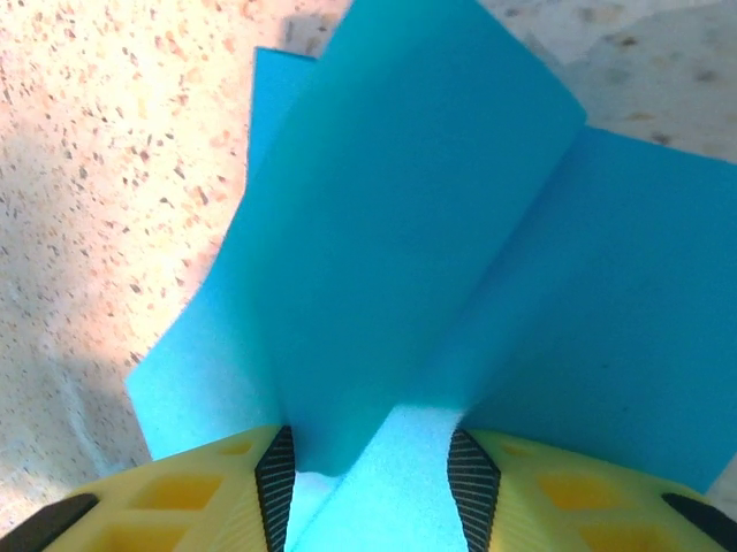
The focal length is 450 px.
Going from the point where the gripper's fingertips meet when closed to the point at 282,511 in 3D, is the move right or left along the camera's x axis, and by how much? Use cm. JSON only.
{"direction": "left", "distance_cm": 1.8}

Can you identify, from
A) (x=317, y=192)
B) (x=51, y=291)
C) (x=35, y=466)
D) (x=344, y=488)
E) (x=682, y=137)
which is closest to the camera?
(x=682, y=137)

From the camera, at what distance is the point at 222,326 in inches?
4.14

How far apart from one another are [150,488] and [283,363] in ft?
0.12

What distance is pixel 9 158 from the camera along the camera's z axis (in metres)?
0.14

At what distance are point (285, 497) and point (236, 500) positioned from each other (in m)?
0.03

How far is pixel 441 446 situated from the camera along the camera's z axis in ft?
0.29

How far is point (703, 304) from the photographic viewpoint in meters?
0.06

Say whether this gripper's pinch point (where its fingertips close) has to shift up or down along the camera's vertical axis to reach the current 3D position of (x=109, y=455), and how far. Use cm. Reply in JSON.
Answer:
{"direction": "down", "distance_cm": 3.5}

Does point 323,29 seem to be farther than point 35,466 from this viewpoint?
No

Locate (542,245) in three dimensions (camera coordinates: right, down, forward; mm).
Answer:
(26, -5, 69)

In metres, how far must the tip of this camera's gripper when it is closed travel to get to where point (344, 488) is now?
0.02

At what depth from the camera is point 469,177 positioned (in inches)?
2.74

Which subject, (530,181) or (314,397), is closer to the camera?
(530,181)

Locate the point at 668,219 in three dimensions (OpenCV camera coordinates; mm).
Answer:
(41, -8, 61)

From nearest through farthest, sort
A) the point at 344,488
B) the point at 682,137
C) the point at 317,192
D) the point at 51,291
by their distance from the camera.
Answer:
1. the point at 682,137
2. the point at 317,192
3. the point at 344,488
4. the point at 51,291

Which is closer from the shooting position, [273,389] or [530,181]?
[530,181]

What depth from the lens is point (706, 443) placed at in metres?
0.07

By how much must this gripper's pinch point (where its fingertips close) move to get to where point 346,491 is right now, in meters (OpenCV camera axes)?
(-0.007, 0.015, 0.012)

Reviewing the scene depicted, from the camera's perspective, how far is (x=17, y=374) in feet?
0.65

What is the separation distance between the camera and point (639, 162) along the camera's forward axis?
6.0 cm

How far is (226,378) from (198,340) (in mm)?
12

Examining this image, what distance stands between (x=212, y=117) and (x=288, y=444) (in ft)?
0.23

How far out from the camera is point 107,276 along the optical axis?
136mm

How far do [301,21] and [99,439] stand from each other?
0.17m

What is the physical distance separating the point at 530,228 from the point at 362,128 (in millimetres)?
32

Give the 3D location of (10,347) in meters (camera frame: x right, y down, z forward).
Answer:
(-0.154, 0.029, 0.192)
